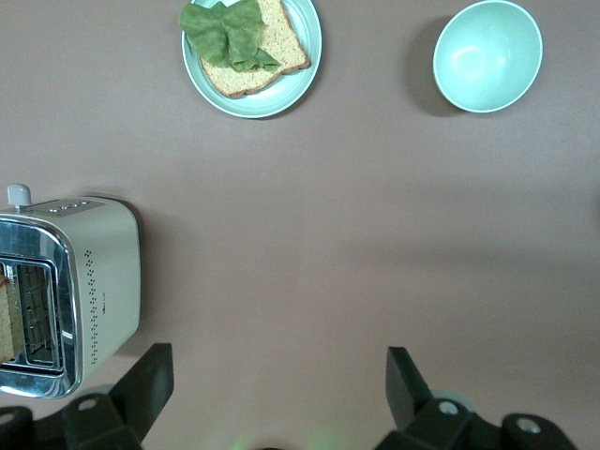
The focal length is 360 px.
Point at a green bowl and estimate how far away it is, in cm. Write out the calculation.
Pixel: (488, 49)
Endpoints: (433, 56), (541, 56)
Size in pixels = 541 − 433 = 108 px
Actual size ≈ 13.7 cm
Distance = focal length × actual size / size in pixels = 360 × 13.7 / 108 = 45.7 cm
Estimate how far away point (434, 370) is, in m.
0.627
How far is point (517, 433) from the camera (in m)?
0.092
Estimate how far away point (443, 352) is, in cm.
61.8
